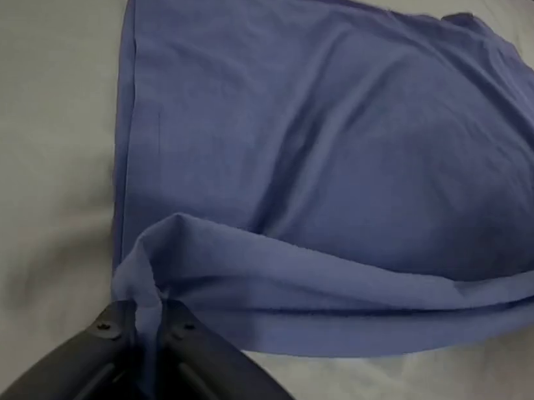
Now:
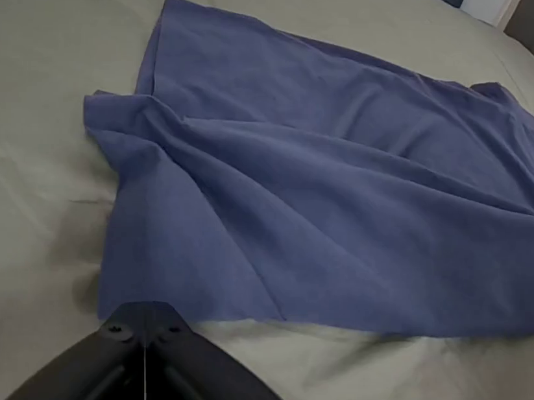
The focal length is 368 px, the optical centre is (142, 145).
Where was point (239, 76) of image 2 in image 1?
[214, 30]
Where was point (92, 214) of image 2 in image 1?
[95, 168]
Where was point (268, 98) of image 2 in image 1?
[243, 46]
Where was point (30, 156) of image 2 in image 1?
[33, 126]
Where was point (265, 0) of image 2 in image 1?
out of view
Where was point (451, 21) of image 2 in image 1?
out of view
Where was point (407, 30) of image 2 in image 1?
out of view
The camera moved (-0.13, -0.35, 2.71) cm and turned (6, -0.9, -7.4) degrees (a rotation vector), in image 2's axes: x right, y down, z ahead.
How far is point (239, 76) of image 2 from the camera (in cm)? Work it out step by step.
Match in image 1: (214, 30)
Lens distortion: small
With the camera's turn undone = (214, 30) rotated by (-6, 0.9, 7.4) degrees = (230, 81)
Parallax in x = 230 - 239 = -9 px, too small to triangulate
Estimated depth ≈ 30.1 cm
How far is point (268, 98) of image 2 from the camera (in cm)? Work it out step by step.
Match in image 1: (243, 46)
Lens distortion: too large to triangulate
Estimated depth ≈ 28.7 cm
